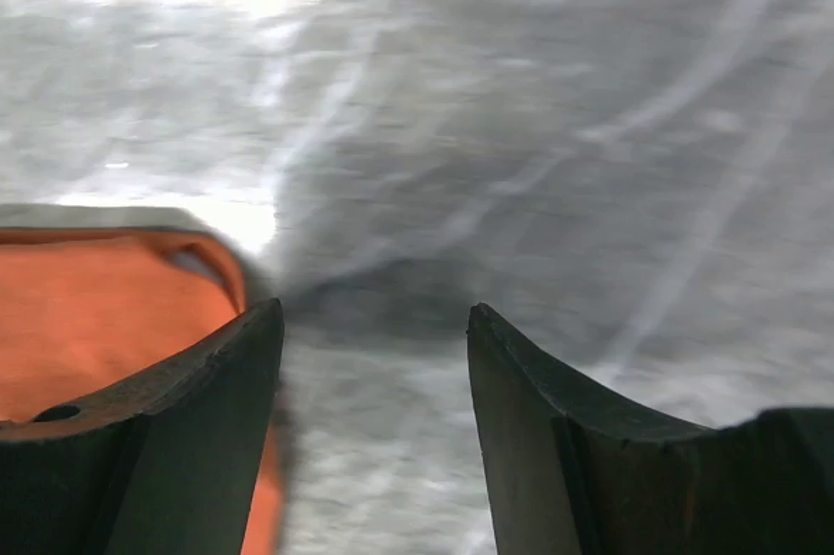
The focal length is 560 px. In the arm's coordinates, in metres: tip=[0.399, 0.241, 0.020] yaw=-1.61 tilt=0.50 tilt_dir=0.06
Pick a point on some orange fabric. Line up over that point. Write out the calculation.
Orange fabric: pixel (51, 313)
Where the gripper would land: (373, 307)
Error right in the picture: about -0.087 m
Error up in the picture: about 0.001 m
Picture right, in the arm's axes = (cos(yaw), sin(yaw)) = (cos(-1.61), sin(-1.61)) = (-0.039, -0.999)
Picture up, in the arm's axes = (-sin(yaw), cos(yaw)) = (0.999, -0.039)
Move = error right * picture right + error up * picture up = -0.087 * (-0.039, -0.999) + 0.001 * (0.999, -0.039) = (0.004, 0.087) m
New position = tip + move = (0.399, 0.241) + (0.004, 0.087) = (0.403, 0.328) m
Length of the move = sqrt(0.004^2 + 0.087^2) = 0.087 m
Already lined up (within 0.02 m)? 0.087 >= 0.02, so no
